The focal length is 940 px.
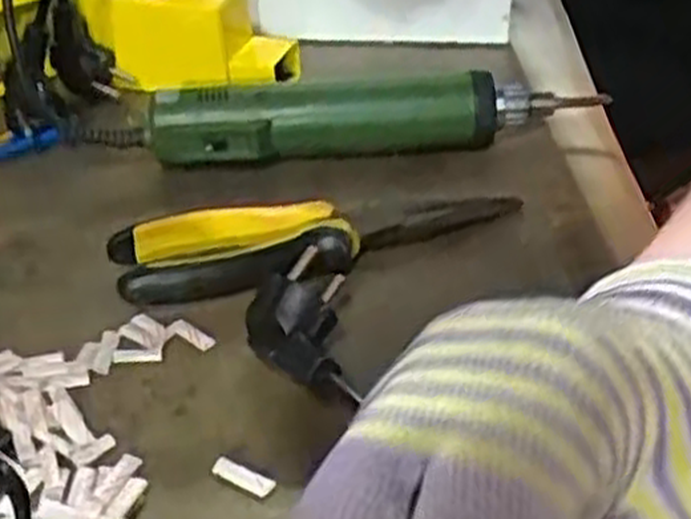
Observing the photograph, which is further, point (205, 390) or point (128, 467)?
point (205, 390)

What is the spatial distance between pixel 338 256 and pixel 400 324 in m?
0.04

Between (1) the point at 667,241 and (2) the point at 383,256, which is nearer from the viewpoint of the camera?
(1) the point at 667,241

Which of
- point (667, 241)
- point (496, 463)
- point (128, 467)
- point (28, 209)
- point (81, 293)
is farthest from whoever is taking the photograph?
point (28, 209)

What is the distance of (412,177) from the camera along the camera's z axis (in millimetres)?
499

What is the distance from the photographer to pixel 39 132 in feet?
1.69

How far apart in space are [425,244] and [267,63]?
174 millimetres

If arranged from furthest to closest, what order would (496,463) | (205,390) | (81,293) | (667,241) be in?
(81,293), (205,390), (667,241), (496,463)

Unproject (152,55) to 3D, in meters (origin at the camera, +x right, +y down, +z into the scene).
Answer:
(-0.120, -0.126, 0.581)

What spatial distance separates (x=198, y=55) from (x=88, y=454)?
0.34 meters

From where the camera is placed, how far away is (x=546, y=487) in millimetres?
154

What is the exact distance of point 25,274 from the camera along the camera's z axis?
0.43m

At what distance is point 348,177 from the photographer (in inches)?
19.79

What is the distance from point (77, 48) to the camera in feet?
1.83

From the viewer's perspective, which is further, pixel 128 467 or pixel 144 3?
pixel 144 3

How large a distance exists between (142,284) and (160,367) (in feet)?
0.13

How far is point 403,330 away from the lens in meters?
0.42

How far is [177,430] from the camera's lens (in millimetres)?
348

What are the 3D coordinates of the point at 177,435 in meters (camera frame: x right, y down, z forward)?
(-0.062, 0.065, 0.346)

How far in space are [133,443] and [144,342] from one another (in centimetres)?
5.5

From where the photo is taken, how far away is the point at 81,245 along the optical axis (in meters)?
0.45

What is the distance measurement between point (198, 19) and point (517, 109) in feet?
0.66

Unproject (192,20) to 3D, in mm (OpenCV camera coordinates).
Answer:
(-92, -144, 566)
